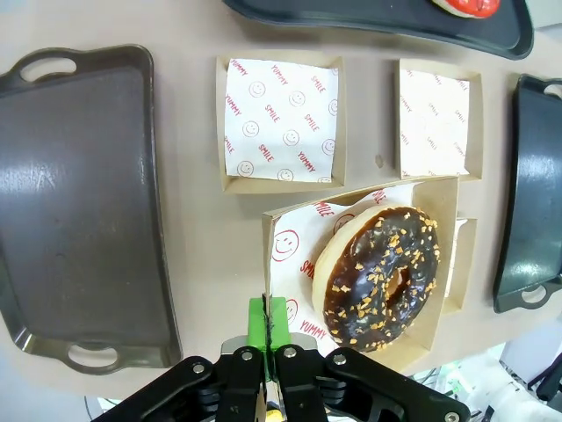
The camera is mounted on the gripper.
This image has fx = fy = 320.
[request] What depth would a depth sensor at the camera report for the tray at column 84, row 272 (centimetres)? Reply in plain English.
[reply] That's 34.7 centimetres.
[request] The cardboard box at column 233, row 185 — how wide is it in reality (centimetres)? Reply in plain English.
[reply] Around 14.2 centimetres, I'd say.
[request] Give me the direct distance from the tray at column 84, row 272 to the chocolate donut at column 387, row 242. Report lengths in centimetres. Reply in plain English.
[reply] Best guess: 35.8 centimetres.
